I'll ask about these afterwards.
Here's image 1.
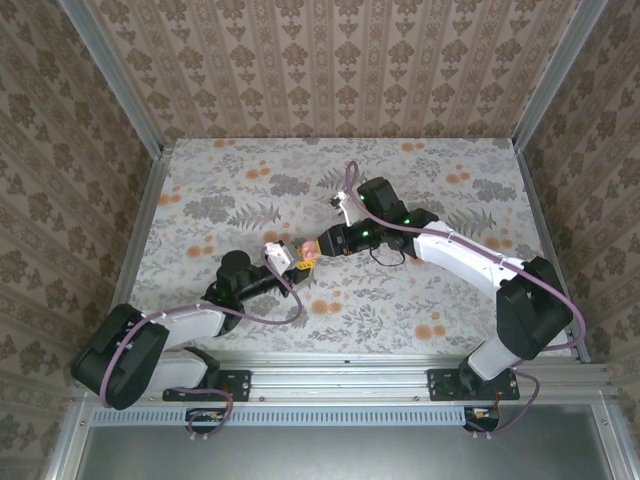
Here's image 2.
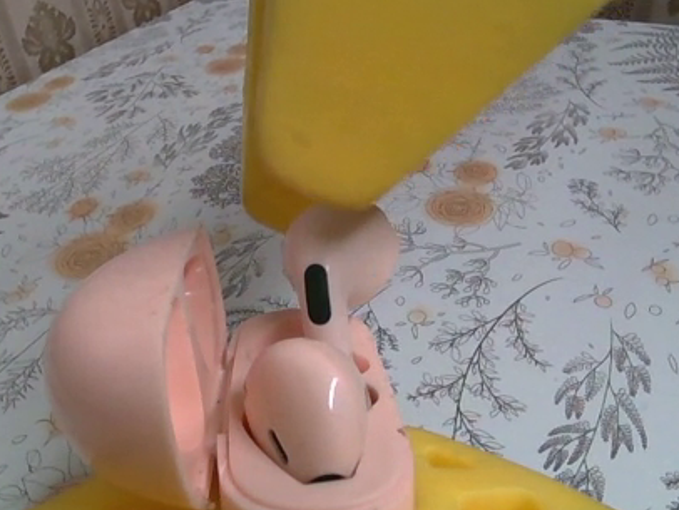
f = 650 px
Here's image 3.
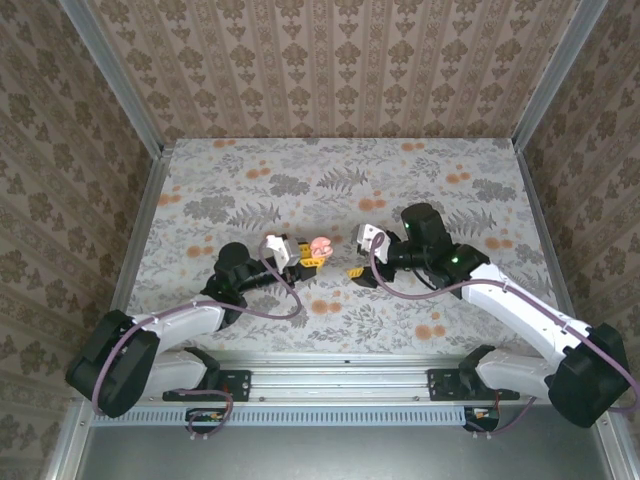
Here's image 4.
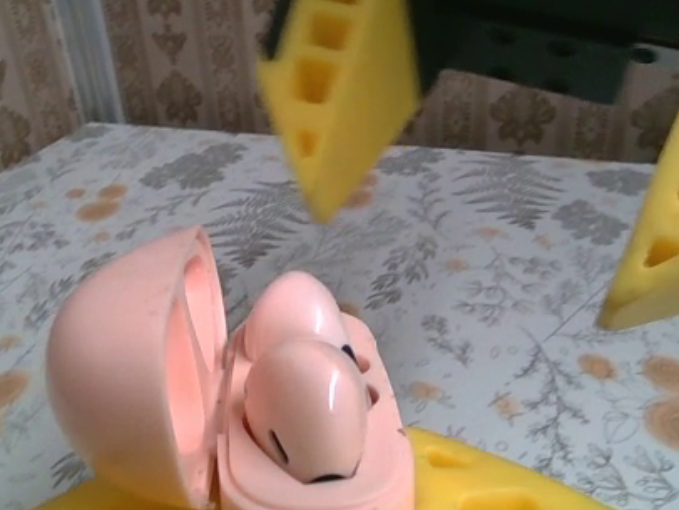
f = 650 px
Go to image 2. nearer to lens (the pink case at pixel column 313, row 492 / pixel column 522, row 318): The pink case at pixel column 313, row 492
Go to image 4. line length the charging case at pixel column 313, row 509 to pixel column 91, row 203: 61.4 centimetres
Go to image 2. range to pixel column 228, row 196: 41.8 centimetres
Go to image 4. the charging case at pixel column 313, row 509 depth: 6.0 centimetres
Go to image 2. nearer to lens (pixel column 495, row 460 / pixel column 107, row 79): Pixel column 495, row 460
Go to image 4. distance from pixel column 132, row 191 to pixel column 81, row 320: 60.7 centimetres
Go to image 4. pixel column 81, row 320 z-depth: 6.4 centimetres
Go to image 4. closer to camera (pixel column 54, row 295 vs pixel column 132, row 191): Pixel column 54, row 295
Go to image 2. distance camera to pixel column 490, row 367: 29.4 centimetres
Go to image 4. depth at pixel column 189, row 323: 7.4 centimetres
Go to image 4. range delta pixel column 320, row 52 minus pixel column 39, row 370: -26.7 centimetres
